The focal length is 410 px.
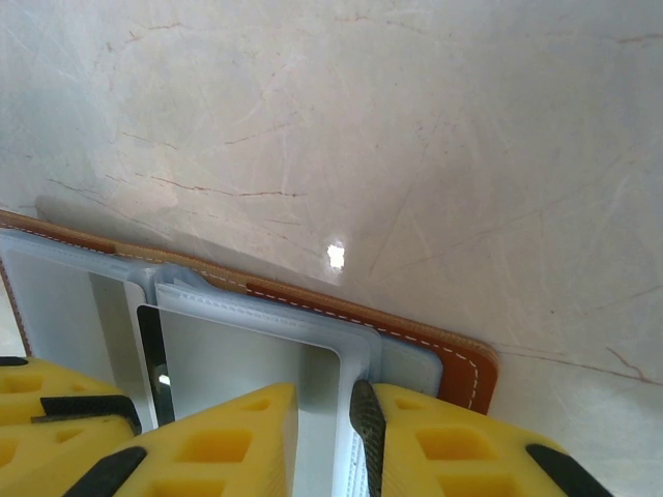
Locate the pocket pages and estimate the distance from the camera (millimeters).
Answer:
(239, 353), 100 millimeters

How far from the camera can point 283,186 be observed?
0.087 metres

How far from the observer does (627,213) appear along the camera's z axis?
61 millimetres

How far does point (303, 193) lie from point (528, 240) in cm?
4.4

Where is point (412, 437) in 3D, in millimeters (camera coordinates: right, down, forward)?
(14, 31, 66)

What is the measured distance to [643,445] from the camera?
7.4cm

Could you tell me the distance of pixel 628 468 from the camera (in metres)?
0.076

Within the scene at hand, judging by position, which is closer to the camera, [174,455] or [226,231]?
[174,455]

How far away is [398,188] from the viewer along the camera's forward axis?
7.6 cm

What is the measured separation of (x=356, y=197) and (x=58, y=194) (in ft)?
0.324

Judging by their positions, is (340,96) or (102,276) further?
(102,276)

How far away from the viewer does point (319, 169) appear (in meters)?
0.081

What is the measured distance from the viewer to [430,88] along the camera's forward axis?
6.7 cm

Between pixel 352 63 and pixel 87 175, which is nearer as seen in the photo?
pixel 352 63

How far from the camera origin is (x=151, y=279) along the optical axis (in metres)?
0.103

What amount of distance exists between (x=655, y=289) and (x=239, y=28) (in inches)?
3.34

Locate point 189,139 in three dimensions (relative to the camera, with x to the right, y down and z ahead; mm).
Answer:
(-32, -25, 93)

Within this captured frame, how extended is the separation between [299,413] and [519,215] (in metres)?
0.069
